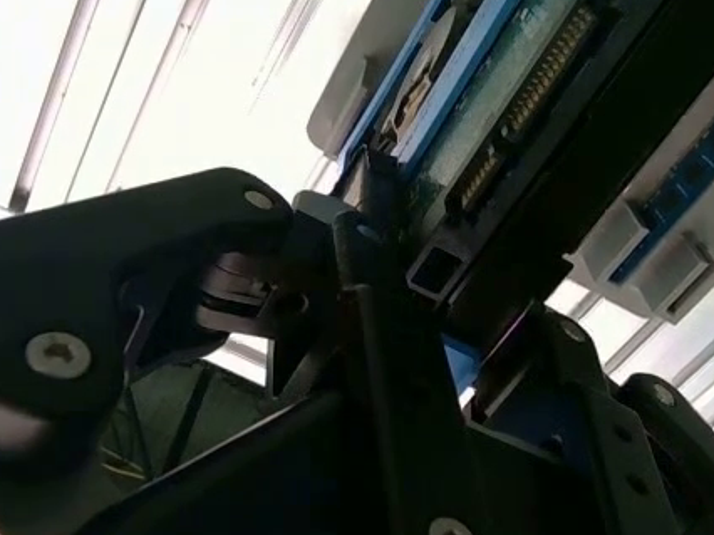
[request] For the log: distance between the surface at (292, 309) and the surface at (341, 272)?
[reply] Straight line: 0.6 inches.
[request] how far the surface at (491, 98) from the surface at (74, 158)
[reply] Roughly 10.3 inches in a straight line.
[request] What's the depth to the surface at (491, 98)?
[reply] About 4.9 inches from the camera.
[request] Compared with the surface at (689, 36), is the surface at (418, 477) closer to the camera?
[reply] Yes.
